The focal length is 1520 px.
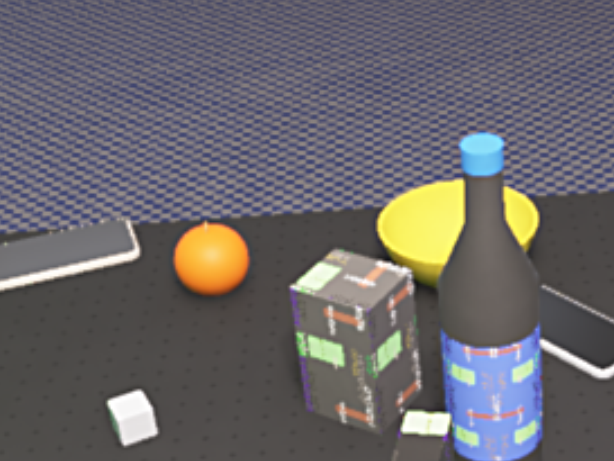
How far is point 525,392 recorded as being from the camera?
3.763 feet

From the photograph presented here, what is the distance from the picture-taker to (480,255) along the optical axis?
1.095 meters

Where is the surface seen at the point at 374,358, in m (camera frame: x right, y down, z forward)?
(0.055, 0.105, 1.242)

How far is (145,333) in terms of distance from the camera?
1451 mm

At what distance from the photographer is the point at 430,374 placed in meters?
1.348

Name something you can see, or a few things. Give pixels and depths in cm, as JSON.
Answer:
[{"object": "cube", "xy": [131, 417], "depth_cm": 129.7}, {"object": "phone", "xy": [585, 336], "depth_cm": 135.8}]

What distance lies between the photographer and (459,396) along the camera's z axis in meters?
1.155

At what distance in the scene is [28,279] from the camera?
1547 millimetres

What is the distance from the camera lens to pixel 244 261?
58.03 inches

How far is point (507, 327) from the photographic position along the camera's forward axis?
3.638 ft
